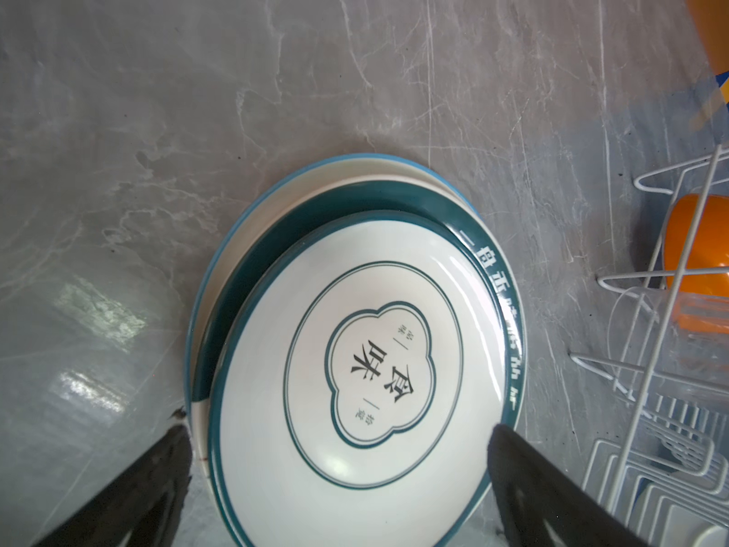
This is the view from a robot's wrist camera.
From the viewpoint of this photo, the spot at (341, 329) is 16.1 centimeters away.
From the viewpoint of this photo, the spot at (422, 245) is 17.4 centimeters away.
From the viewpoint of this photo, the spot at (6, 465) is 11.8 centimeters away.
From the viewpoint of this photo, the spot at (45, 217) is 12.2 centimeters away.
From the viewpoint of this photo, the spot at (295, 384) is 14.8 centimeters away.
